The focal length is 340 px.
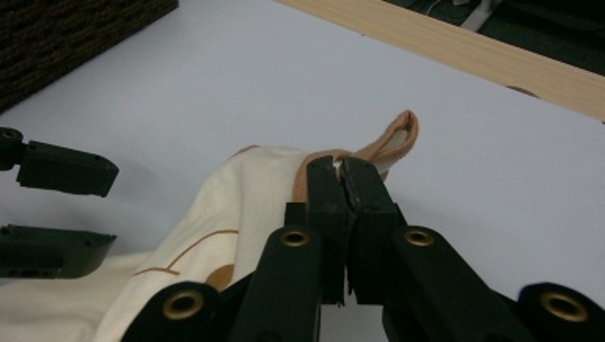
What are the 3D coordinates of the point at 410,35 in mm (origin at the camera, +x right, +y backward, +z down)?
(110, -341, -138)

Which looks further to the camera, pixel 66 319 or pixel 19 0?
pixel 19 0

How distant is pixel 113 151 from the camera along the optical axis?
0.793ft

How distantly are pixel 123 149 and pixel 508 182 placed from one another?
263 mm

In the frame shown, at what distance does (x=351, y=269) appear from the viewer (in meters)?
0.081

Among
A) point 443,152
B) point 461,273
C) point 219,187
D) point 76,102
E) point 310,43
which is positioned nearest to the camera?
point 461,273

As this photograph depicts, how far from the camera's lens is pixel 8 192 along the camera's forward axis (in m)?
0.224

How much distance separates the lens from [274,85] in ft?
0.908

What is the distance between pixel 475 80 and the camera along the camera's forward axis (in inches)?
10.73

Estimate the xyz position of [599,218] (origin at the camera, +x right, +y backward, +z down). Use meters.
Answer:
(0.181, -0.203, 0.029)

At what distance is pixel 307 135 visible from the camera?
9.70 inches

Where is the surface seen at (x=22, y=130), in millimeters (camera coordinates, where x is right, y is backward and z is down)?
(-207, -253, -30)

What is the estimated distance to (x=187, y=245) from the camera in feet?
0.475

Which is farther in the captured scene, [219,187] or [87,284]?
[87,284]

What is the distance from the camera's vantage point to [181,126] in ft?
0.833

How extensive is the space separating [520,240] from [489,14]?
1.503m

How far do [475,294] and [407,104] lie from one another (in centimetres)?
22.4

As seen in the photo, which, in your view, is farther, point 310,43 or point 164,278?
point 310,43

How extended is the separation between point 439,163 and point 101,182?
0.206 m

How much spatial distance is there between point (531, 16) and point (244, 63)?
1.585 metres

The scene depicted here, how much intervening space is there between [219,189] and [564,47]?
1597mm

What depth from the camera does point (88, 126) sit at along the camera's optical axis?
0.255 metres

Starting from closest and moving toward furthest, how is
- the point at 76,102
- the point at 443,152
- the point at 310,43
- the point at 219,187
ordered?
the point at 219,187
the point at 443,152
the point at 76,102
the point at 310,43
